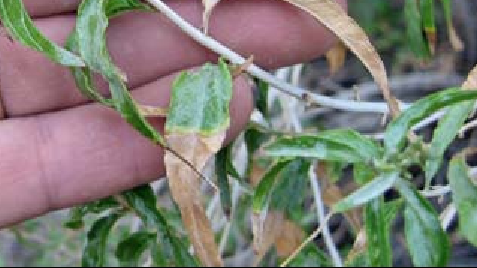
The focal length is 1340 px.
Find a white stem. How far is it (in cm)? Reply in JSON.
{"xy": [160, 5], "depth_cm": 26.4}
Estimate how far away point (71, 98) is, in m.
0.284
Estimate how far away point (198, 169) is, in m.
0.242
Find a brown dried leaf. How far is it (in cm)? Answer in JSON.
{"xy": [307, 3], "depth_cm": 26.4}
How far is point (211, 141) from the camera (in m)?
0.243
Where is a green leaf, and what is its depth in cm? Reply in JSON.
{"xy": [100, 54], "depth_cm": 24.8}
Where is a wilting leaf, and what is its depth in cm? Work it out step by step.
Position in the image: (196, 145)
Edges: (202, 66), (202, 262)
Size in pixels = 262 - 66 = 196 px
True size ≈ 3.6 cm
Distance from the camera = focal length · true size / size in pixels = 1340 · 3.6 / 196 = 24.6 cm
